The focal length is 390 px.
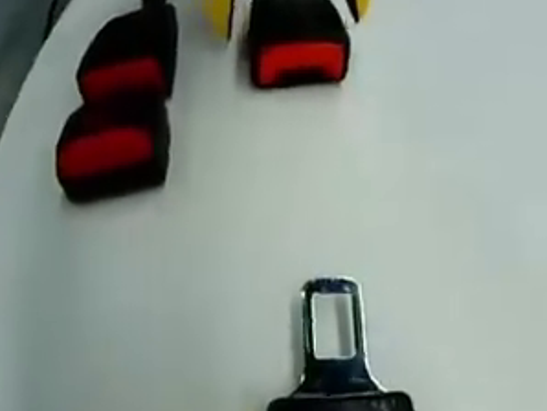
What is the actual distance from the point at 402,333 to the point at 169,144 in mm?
136

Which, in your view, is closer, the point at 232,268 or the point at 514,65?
the point at 232,268

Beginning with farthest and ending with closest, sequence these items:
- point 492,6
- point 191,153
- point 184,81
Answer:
point 492,6 → point 184,81 → point 191,153

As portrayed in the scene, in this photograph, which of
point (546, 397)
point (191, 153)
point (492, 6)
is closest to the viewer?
point (546, 397)

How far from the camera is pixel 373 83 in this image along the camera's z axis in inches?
8.43

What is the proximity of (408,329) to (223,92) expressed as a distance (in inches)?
6.09

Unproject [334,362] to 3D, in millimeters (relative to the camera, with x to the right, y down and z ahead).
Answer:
(21, 57, 134)

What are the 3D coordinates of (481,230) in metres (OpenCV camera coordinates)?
(0.098, 0.010, 0.167)

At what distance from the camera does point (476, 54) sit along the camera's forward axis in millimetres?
234

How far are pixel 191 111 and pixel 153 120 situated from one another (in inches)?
1.64

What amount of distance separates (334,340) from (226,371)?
4.4 cm

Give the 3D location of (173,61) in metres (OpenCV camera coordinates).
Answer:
(-0.056, -0.079, 0.199)

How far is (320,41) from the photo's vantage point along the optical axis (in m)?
0.189

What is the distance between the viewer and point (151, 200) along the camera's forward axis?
178 millimetres

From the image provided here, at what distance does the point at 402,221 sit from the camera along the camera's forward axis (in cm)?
16.9

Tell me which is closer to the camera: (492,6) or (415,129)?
(415,129)

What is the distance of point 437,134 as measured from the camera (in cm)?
19.5

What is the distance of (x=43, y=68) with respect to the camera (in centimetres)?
23.7

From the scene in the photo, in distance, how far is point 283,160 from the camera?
0.187 meters

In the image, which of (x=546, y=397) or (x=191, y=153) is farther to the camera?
(x=191, y=153)

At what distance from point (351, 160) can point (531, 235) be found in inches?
3.91

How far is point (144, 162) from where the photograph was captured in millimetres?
163

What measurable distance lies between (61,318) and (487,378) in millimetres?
186
